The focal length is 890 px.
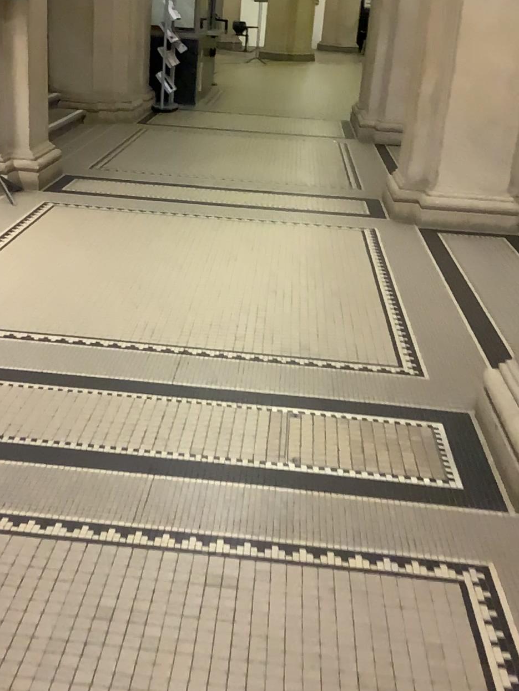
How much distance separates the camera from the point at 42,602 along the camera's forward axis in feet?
7.52

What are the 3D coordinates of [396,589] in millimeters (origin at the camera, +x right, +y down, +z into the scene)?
(371, 663, 2483)

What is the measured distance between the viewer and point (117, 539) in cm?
256

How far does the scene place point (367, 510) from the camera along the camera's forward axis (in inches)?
113

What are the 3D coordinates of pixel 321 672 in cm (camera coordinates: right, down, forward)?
(14, 77, 216)

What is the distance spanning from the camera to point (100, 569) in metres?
2.44

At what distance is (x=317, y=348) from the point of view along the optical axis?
407 centimetres

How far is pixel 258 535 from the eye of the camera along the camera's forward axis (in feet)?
8.72

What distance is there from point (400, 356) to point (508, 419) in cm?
97

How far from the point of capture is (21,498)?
2.74 meters

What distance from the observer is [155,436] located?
3.19m

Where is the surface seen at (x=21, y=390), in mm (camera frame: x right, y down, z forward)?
(-929, 175, 3436)

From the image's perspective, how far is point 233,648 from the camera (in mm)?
2213
